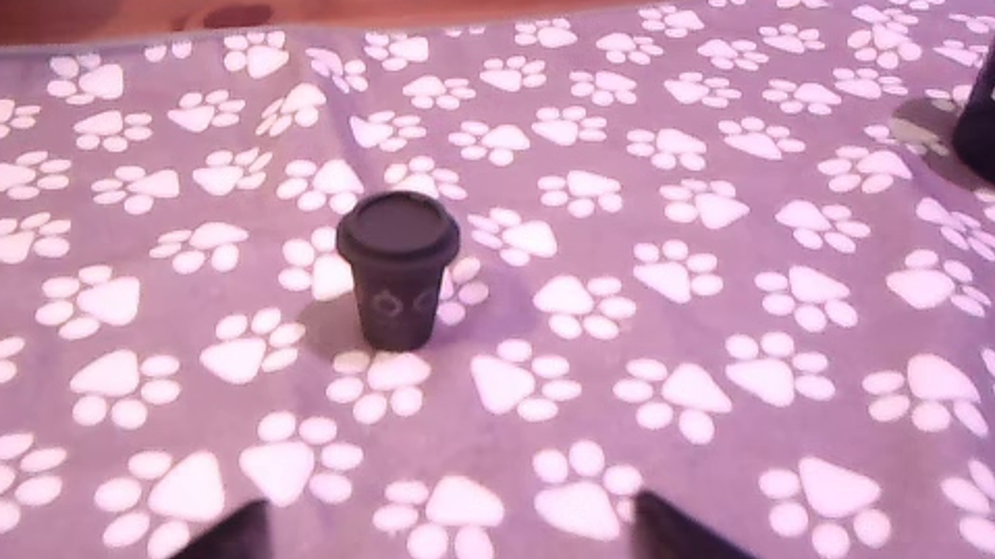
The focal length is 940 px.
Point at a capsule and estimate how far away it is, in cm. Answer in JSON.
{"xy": [397, 271], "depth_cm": 25.9}
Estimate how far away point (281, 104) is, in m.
0.39
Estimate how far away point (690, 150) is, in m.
0.38
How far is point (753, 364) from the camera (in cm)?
28.5
